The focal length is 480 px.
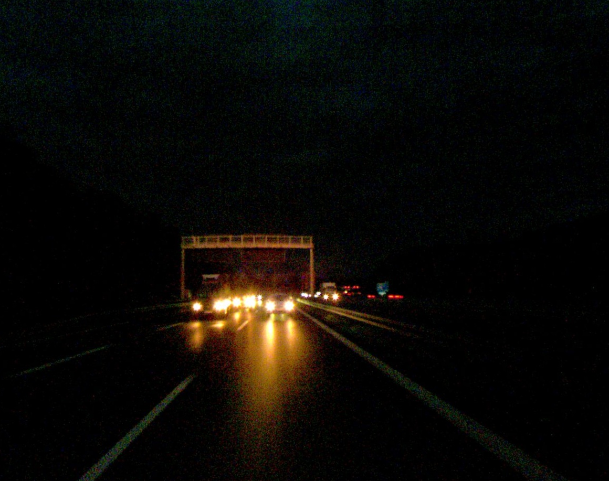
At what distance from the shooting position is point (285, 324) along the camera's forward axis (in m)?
23.6

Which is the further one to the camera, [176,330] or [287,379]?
[176,330]

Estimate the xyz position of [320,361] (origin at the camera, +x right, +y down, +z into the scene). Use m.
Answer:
(0.39, 2.84, 11.09)

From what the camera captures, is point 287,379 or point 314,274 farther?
point 314,274

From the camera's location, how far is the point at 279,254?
6169cm

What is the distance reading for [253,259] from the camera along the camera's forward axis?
202ft

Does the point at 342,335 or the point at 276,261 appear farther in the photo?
the point at 276,261

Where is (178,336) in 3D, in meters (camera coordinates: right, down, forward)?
(-4.93, 3.74, 18.24)

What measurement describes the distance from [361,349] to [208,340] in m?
5.96

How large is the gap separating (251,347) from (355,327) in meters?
5.79

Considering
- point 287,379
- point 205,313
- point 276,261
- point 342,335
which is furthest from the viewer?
point 276,261

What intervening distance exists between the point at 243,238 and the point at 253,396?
53497mm

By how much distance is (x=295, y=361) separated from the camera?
11.1m

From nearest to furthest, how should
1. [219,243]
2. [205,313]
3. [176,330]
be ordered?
[176,330] → [205,313] → [219,243]

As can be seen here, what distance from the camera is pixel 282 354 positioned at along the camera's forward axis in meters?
12.4

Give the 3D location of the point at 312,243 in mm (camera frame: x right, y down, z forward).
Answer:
(1054, 352, 61488)

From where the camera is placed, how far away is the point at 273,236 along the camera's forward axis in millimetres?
61521

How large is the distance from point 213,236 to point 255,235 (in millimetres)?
5564

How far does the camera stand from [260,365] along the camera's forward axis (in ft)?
34.9

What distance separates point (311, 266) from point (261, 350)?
2027 inches

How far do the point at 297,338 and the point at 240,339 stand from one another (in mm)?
2012

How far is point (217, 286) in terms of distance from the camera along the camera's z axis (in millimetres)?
31199

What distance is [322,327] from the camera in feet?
69.3
